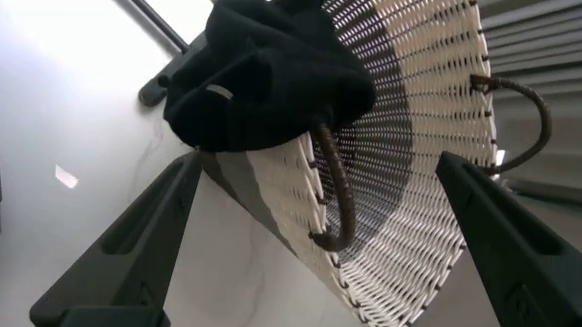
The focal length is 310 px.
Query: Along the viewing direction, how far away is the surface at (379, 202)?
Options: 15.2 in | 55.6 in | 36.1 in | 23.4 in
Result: 23.4 in
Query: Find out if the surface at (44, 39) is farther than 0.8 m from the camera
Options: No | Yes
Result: No
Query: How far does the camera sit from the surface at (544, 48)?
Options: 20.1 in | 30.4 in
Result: 30.4 in
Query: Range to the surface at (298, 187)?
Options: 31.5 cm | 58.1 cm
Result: 31.5 cm
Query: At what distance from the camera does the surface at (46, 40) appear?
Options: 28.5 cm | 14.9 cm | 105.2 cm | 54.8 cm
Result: 54.8 cm
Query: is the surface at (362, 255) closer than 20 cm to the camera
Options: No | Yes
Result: No
